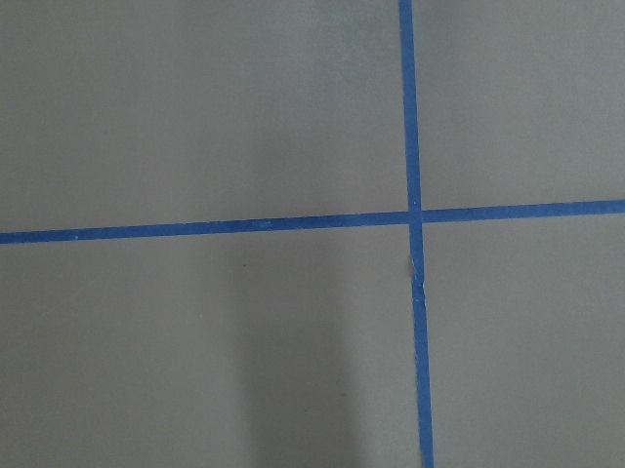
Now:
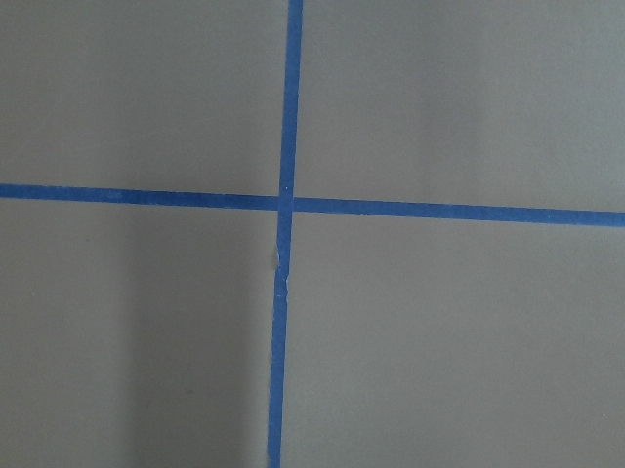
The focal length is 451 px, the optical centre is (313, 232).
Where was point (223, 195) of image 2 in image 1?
[359, 215]
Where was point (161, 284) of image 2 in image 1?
[311, 298]
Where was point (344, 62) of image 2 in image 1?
[456, 89]
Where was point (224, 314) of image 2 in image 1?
[368, 321]
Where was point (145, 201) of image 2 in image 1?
[293, 227]
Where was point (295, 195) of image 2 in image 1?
[423, 208]
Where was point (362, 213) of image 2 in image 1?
[487, 218]
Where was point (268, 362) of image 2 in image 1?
[412, 362]
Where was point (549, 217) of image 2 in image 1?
out of view
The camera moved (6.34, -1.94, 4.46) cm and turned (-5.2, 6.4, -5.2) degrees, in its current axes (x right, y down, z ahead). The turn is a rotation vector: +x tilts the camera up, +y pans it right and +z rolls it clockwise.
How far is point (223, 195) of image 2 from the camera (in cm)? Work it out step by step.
Match in image 1: (359, 215)
Lens distortion: small
With the camera's turn undone = (359, 215) rotated by (5.2, -6.4, 5.2) degrees = (312, 176)
Disparity in x = 312 − 223 = 89 px
Pixels from centre = 312 − 313 = -1 px
Depth = (focal length × move right − pixels from centre × move ahead) ÷ disparity = (451 × 6.34 − (-1) × 4.46) ÷ 89 = (2859.34 − (-4.46)) ÷ 89 = 2863.8 ÷ 89 = 32.2 cm
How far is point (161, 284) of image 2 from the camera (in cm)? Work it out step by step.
Match in image 1: (311, 298)
Lens distortion: small
With the camera's turn undone = (311, 298) rotated by (5.2, -6.4, 5.2) degrees = (257, 254)
Disparity in x = 257 − 161 = 96 px
Pixels from centre = 257 − 313 = -56 px
Depth = (focal length × move right − pixels from centre × move ahead) ÷ disparity = (451 × 6.34 − (-56) × 4.46) ÷ 96 = (2859.34 − (-249.76)) ÷ 96 = 3109.1 ÷ 96 = 32.4 cm
